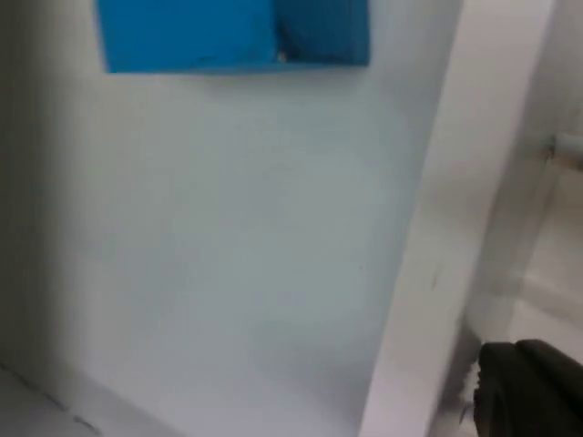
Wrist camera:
- farther one between the surface at column 41, row 133 and the surface at column 302, row 322: the surface at column 41, row 133
- front-most of the surface at column 357, row 348, the surface at column 157, row 334: the surface at column 357, row 348
- the surface at column 209, row 228 distance from viewpoint: 20.4 centimetres
- the surface at column 48, row 227 depth from viewpoint: 26.2 centimetres
- d(the surface at column 302, row 322, the surface at column 157, row 334): 7.4 centimetres
